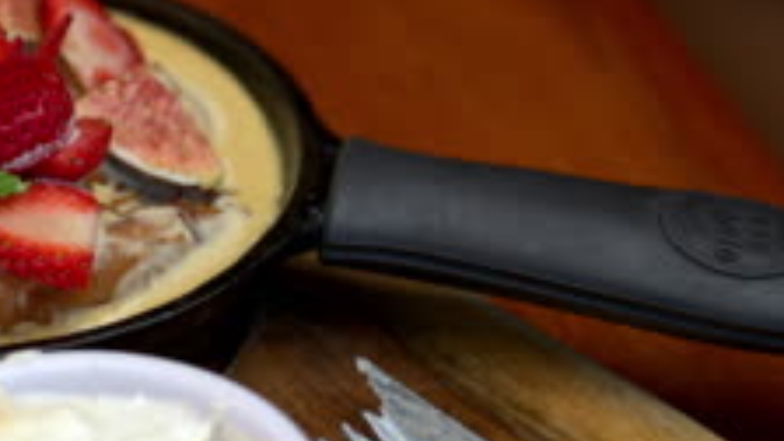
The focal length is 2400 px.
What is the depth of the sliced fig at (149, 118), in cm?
50.3
